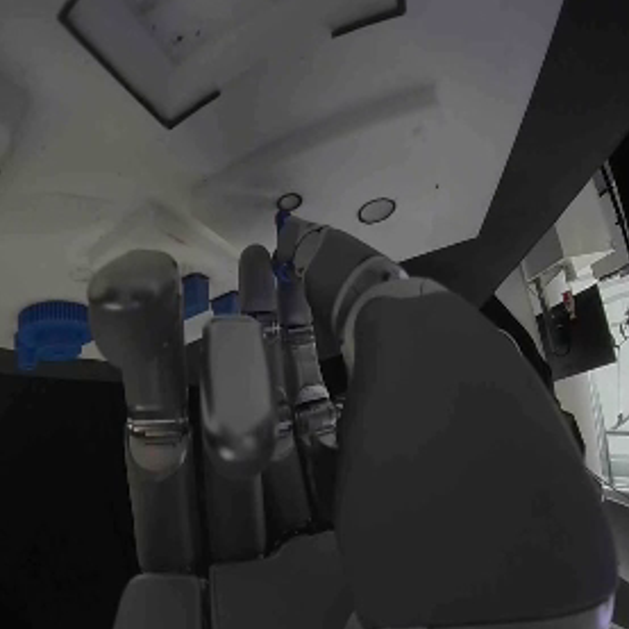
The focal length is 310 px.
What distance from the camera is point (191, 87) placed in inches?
2.67

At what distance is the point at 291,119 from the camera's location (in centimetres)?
10.5

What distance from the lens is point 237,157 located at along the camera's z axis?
11.6cm

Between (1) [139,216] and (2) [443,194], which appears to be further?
(2) [443,194]

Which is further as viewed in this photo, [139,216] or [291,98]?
[139,216]

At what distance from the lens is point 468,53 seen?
8.6cm

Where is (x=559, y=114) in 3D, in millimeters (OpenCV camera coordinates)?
(123, -88, 114)

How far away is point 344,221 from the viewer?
0.170 m

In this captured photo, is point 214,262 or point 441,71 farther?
point 214,262

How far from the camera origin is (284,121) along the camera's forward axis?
0.345 feet

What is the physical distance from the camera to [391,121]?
0.363 feet

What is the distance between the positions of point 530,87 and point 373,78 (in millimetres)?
74

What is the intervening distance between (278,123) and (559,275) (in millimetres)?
1912

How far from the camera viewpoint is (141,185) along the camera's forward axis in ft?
0.374

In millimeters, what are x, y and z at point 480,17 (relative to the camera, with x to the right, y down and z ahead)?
(49, -79, 73)

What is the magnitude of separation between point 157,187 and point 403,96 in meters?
0.101

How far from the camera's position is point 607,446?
2500mm

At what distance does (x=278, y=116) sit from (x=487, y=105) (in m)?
0.088

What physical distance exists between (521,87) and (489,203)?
10.1 cm

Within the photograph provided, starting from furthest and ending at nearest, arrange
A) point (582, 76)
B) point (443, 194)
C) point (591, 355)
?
point (591, 355) > point (443, 194) > point (582, 76)

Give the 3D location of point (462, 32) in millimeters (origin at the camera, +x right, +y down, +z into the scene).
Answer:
(45, -77, 79)

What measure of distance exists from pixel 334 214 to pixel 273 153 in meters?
0.055

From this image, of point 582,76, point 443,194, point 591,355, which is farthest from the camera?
point 591,355
